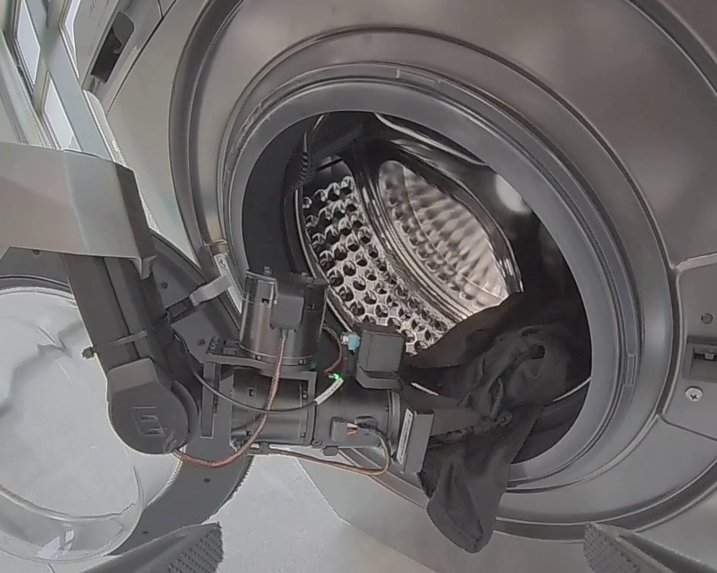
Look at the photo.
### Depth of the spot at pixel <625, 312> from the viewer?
149 millimetres.

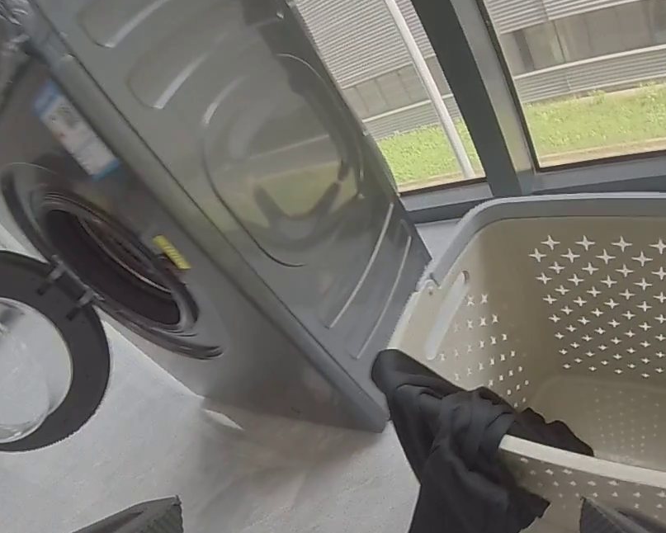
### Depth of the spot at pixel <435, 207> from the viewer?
1070 millimetres.

